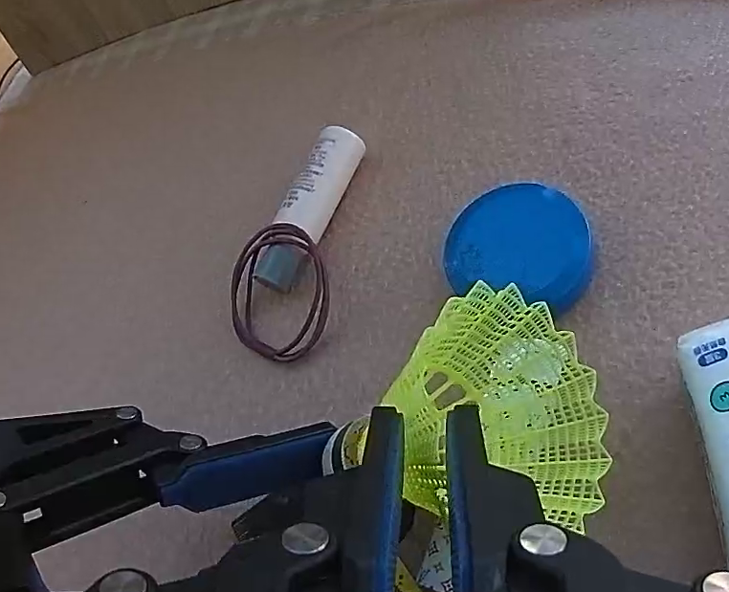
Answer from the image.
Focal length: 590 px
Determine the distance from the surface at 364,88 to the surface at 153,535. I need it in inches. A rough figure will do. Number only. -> 9
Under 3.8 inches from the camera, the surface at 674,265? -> No
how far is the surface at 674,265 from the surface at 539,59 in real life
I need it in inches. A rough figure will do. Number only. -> 5
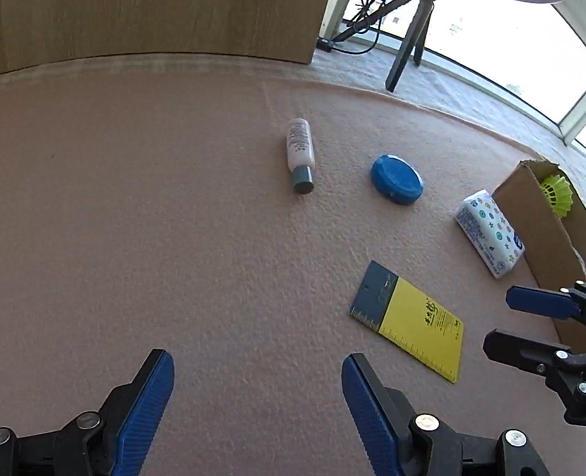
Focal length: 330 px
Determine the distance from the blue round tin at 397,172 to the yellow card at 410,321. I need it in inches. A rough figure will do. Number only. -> 5
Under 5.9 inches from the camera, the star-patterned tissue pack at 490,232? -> No
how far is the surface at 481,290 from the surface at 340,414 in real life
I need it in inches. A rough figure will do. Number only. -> 7
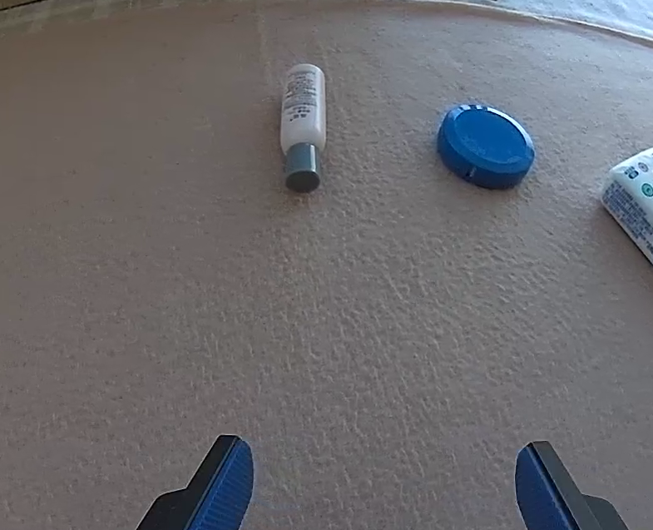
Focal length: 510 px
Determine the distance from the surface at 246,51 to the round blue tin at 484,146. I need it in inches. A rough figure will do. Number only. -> 6
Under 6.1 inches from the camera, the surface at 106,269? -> No
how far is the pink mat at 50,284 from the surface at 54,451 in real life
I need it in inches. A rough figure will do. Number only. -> 3
